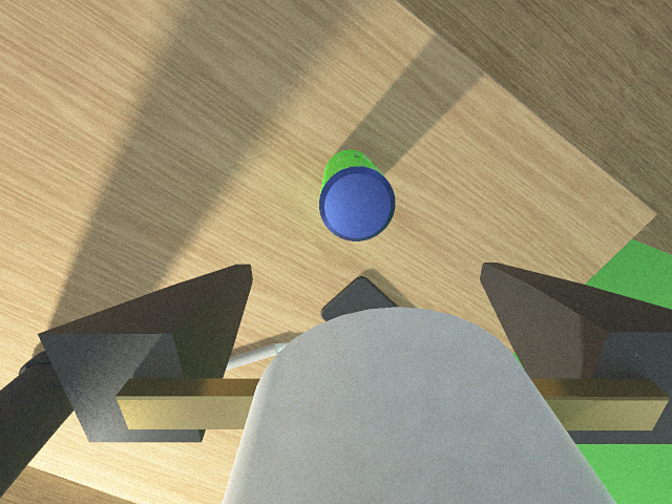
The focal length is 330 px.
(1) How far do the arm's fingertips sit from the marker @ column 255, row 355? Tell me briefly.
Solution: 13.0 inches.
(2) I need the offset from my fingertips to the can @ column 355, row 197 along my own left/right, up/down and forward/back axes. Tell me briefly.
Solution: Go 0.0 inches left, 0.2 inches up and 3.8 inches forward.
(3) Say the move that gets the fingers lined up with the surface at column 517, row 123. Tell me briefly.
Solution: You'd go 6.6 inches right and 1.8 inches up.
